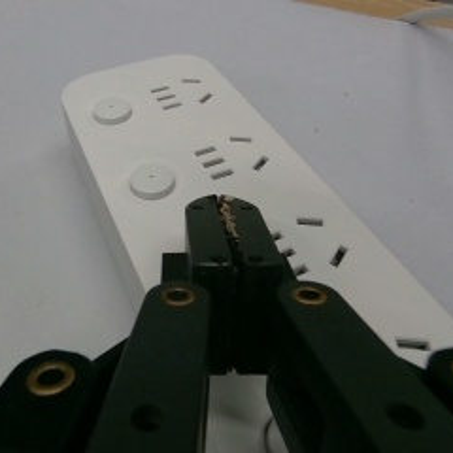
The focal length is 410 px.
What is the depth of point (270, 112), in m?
0.21
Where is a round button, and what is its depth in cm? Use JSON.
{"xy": [151, 176], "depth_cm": 13.1}
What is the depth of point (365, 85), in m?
0.22
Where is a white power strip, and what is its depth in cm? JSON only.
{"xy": [176, 142], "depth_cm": 14.3}
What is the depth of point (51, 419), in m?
0.05
